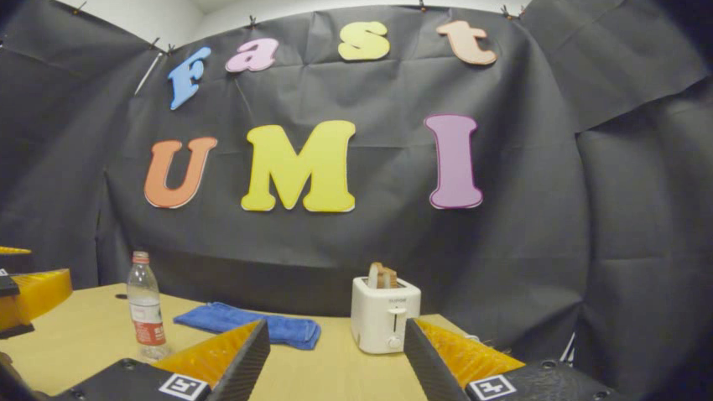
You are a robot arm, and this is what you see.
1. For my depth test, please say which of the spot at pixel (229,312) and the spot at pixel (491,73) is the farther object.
The spot at pixel (491,73)
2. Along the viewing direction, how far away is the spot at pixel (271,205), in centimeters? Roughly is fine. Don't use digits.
Seventy-eight centimetres
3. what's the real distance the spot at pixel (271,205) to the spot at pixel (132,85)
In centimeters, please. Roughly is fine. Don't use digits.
One hundred seventeen centimetres
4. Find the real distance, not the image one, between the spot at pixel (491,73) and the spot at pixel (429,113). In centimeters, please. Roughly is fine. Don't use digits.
Thirty-one centimetres
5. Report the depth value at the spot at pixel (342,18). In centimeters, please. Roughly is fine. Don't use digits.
Ninety-three centimetres
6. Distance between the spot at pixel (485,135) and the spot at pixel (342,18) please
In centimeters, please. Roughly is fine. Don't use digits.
Eighty-five centimetres
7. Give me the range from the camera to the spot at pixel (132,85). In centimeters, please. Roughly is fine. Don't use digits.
Ninety-two centimetres
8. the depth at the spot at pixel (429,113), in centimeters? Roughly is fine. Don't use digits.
Seventy-six centimetres
